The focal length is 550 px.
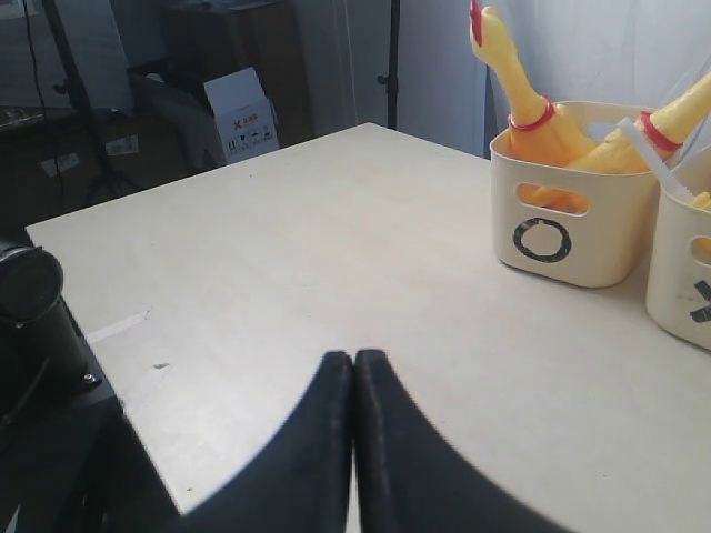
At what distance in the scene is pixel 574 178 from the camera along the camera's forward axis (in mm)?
558

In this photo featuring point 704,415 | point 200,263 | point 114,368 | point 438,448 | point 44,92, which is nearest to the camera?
point 438,448

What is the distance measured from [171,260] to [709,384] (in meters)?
0.626

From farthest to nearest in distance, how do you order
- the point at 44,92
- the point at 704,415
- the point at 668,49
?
the point at 44,92 > the point at 668,49 > the point at 704,415

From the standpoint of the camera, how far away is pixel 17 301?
0.444m

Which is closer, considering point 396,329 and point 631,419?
point 631,419

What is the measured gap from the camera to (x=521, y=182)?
2.006 ft

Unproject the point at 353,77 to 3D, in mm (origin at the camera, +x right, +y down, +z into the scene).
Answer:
(-1, -587, 1930)

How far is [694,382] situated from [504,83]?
336mm

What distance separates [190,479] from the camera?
0.439 m

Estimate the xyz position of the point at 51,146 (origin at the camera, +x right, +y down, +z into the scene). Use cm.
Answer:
(-98.9, -32.0, 180.9)

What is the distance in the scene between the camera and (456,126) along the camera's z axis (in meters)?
1.516

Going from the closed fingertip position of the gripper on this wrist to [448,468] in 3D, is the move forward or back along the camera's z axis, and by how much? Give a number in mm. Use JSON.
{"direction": "back", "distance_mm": 47}

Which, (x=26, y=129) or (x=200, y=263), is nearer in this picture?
(x=200, y=263)

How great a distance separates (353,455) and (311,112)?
2.171 metres

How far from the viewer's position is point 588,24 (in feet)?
3.033

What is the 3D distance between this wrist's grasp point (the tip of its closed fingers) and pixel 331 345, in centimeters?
45.1

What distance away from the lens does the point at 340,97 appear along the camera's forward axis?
204.3 cm

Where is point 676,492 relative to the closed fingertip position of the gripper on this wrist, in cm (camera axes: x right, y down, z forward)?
(23.1, 14.6, 27.5)

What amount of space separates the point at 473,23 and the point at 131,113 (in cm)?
188.6

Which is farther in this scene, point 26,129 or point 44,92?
point 44,92

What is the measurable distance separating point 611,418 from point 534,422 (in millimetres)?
62

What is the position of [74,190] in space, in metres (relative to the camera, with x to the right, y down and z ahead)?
(-0.954, -0.183, 1.888)

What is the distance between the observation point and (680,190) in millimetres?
505

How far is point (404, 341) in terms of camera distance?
1.845 ft

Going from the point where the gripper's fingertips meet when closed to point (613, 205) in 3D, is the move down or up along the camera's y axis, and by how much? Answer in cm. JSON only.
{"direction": "up", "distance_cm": 7.0}

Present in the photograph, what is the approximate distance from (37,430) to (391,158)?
0.717 metres
